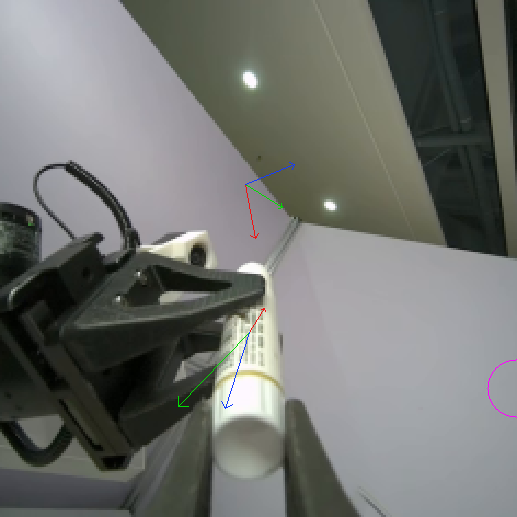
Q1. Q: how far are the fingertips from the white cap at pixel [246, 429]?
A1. 20 millimeters.

